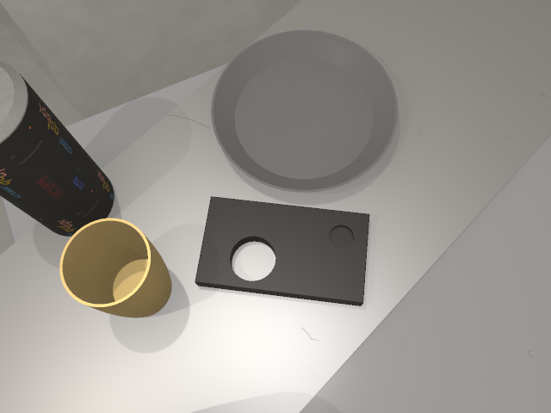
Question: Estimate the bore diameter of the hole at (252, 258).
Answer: 3 cm

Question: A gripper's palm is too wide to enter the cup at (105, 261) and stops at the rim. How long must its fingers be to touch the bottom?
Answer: 7 cm

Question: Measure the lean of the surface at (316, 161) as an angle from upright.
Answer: 90°

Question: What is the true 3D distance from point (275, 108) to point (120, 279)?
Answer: 16 cm

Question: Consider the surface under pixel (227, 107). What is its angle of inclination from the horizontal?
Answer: 43°

